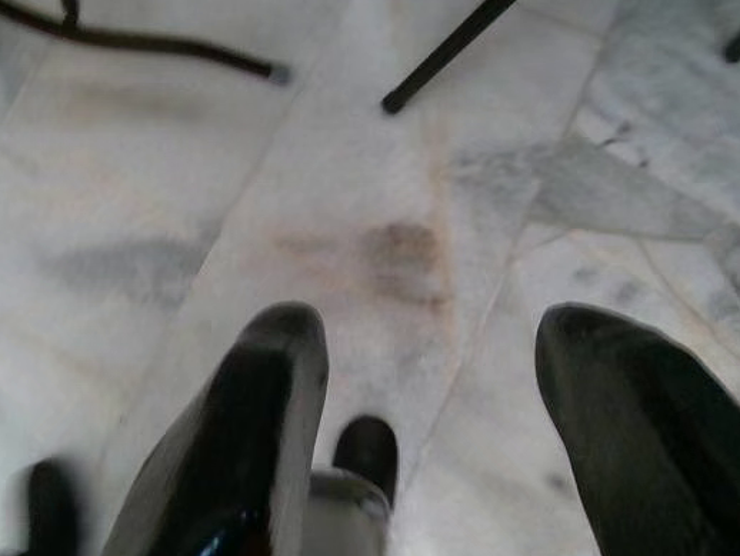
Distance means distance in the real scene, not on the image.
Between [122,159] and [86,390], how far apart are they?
10.84 inches

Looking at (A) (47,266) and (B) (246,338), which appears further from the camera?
(A) (47,266)

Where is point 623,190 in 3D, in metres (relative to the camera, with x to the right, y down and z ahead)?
(0.293, -0.100, 0.680)

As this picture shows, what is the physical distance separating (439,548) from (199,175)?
1.630 feet

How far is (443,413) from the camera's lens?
62.8cm

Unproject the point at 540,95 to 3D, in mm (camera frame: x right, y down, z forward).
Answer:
(203, -217, 701)

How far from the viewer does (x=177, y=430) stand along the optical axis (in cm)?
6.6

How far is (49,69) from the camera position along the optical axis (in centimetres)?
71.8

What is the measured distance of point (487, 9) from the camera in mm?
533

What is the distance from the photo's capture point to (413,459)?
61.9 centimetres

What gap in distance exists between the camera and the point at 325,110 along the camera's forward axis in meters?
0.69

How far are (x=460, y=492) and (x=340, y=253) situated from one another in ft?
0.95

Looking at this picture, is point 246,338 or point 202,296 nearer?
point 246,338

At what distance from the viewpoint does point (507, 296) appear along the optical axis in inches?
25.75

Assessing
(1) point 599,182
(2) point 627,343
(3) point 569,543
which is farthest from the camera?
(1) point 599,182

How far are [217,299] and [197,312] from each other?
2.7 cm

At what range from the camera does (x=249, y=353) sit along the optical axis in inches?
2.90

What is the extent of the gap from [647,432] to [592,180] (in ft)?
2.19

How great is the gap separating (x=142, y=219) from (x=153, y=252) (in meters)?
0.04

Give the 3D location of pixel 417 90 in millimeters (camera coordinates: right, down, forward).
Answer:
(53, -208, 653)

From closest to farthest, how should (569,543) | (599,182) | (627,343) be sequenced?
(627,343)
(569,543)
(599,182)

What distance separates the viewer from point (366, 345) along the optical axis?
2.101 ft
